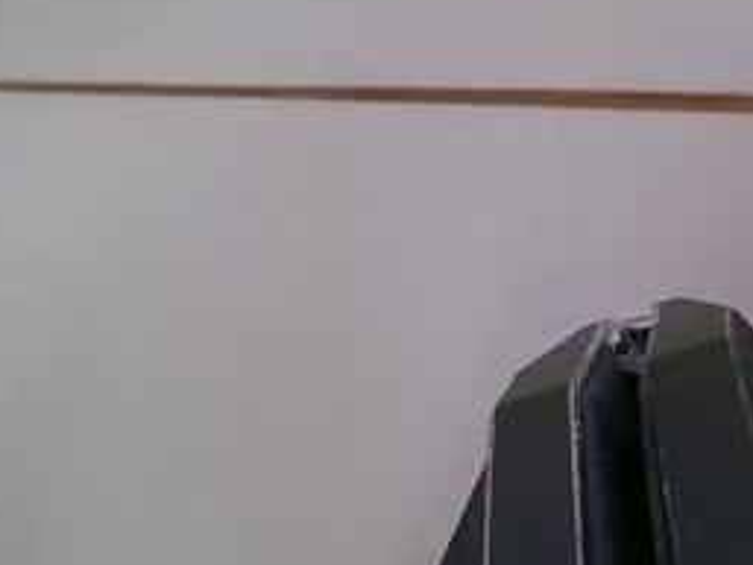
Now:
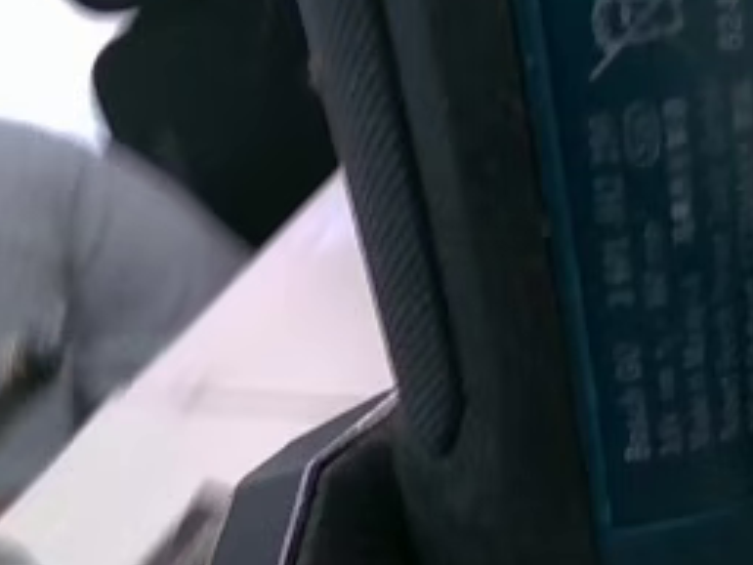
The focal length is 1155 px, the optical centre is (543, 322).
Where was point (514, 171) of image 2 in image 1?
moved
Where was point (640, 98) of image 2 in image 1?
moved
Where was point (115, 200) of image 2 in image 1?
out of view
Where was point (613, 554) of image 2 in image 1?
moved
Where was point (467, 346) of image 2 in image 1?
moved
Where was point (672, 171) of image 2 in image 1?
moved
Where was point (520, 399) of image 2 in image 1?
moved
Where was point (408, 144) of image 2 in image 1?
moved
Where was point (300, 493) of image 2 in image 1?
on the gripper
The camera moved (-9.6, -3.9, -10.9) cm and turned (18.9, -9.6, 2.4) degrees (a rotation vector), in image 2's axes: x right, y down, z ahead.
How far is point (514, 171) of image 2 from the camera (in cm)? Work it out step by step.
In image 1: it moved, so can't triangulate
Depth by eye: about 6.0 cm
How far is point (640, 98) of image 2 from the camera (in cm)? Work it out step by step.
In image 1: it moved, so can't triangulate
Depth by eye: about 6.0 cm
